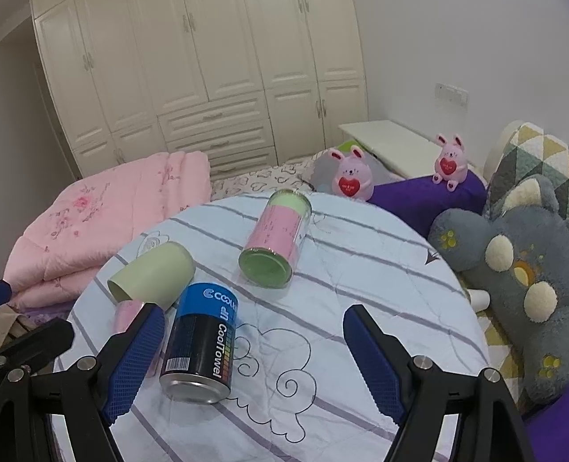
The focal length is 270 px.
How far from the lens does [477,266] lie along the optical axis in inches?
24.22

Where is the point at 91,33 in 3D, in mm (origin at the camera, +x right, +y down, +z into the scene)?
(-1302, -1442, 1184)

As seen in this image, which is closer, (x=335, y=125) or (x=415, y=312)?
(x=415, y=312)

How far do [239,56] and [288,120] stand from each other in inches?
23.62

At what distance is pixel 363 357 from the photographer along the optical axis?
0.094 meters

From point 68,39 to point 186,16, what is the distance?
3.030ft

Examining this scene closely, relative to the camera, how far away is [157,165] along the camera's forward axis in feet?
4.295

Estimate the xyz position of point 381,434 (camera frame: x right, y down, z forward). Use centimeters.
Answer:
(8.9, 17.1, 17.5)

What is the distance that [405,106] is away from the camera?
1459 millimetres

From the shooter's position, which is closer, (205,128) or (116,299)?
(116,299)

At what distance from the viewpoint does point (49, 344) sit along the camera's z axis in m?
0.085

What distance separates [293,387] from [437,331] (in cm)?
16.3

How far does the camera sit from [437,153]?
3.917 feet

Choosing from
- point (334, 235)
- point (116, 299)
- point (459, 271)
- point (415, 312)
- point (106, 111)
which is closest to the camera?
point (415, 312)

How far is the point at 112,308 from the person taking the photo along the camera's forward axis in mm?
326

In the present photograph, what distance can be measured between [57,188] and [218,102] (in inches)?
95.43

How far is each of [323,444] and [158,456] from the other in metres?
0.150

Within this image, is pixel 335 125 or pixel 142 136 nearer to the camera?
pixel 142 136

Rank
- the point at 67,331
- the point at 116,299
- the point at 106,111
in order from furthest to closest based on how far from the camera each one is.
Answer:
the point at 106,111 > the point at 116,299 > the point at 67,331

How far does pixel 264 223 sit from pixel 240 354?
0.161 m

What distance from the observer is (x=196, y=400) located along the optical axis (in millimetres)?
214

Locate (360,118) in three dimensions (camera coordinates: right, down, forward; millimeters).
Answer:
(626, -889, 2005)

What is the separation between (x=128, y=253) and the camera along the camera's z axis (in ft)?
1.412
